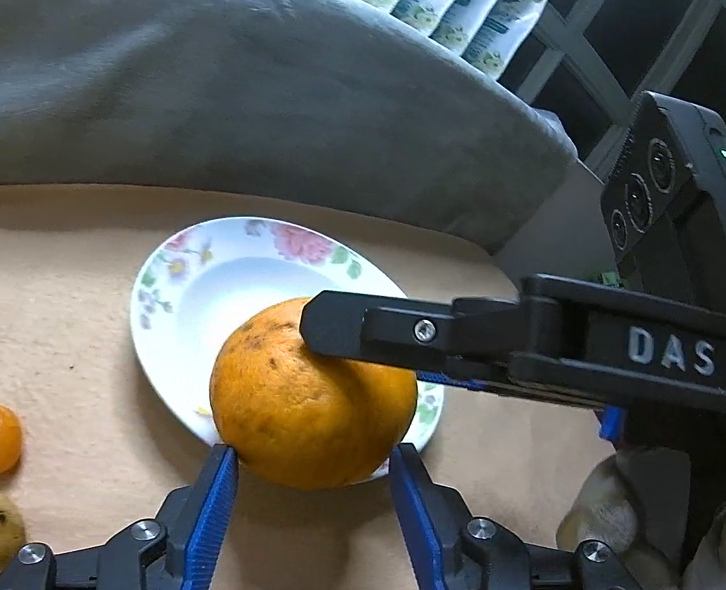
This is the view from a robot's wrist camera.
| point (221, 464) observed depth | 97 millimeters |
| point (621, 216) distance from lens | 143 millimeters |
| point (157, 357)–point (621, 216) distance | 210 millimeters |
| farther item, point (157, 357) vs point (224, 479) | point (157, 357) |
| point (475, 462) range from camera | 239 millimeters |
